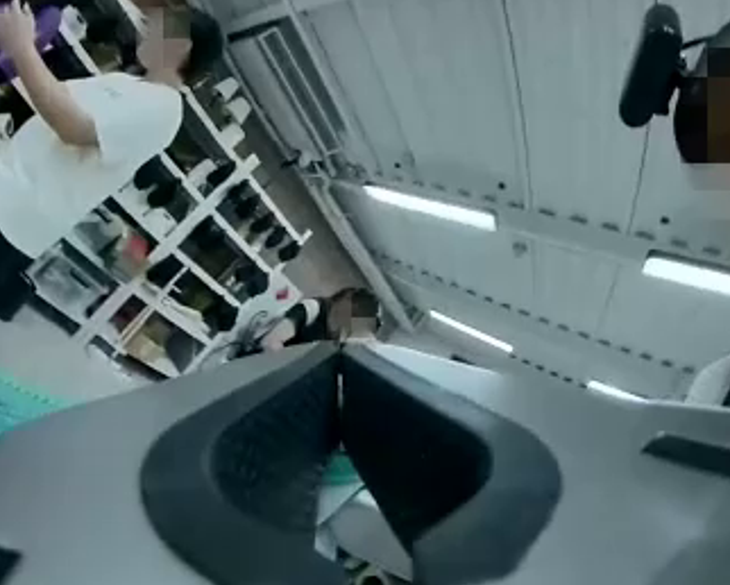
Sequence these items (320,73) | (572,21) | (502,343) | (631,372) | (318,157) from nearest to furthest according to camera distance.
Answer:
(572,21) < (320,73) < (318,157) < (631,372) < (502,343)

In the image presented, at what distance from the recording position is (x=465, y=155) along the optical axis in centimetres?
243.2

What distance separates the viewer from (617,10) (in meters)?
0.99

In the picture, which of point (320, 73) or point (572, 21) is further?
point (320, 73)

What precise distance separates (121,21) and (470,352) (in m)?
5.93

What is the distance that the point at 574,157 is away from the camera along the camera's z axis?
6.166 ft

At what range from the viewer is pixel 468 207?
2.41m

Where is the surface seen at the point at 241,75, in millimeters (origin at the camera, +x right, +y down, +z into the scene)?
(-1165, -1966, 2621)

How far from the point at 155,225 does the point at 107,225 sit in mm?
344

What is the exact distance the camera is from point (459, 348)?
5656 mm

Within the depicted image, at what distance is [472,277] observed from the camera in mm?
4126

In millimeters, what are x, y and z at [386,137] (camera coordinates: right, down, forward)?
(208, -1346, 2800)

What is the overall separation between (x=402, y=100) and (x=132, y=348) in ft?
9.39

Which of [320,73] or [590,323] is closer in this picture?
[320,73]

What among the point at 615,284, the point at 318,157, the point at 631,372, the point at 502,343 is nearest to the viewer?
the point at 615,284

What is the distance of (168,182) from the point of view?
6.975 feet

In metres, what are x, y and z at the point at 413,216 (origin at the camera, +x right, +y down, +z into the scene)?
(0.540, -0.807, 3.685)

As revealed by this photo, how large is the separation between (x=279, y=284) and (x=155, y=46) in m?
2.75

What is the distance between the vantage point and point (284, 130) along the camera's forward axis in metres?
3.06

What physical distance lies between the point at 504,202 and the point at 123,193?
2878mm

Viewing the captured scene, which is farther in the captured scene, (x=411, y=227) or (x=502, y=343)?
(x=502, y=343)

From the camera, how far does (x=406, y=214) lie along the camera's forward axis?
3.73 m

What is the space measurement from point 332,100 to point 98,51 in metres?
1.87
